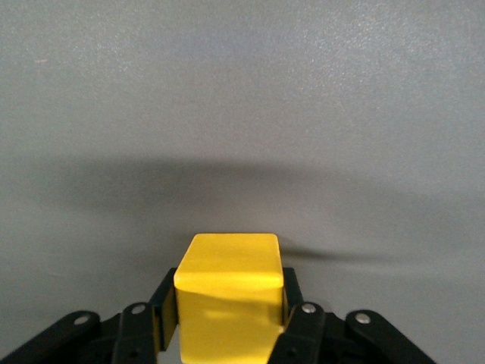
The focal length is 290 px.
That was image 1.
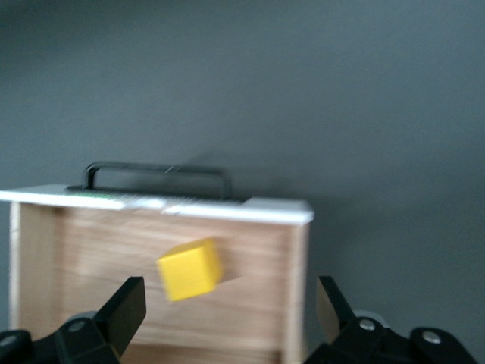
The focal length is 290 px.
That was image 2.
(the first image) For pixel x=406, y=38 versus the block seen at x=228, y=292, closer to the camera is the block seen at x=228, y=292.
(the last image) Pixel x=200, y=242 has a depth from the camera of 32.8 centimetres.
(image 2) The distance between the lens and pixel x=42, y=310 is 35.4 centimetres.
